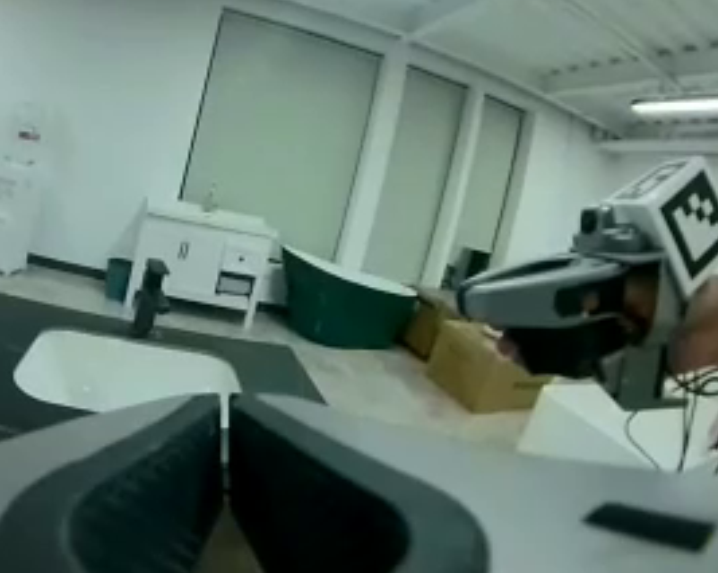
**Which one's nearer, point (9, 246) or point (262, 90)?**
Point (9, 246)

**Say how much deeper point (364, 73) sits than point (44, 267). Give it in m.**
0.76 m

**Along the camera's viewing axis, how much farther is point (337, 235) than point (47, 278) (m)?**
1.29 m

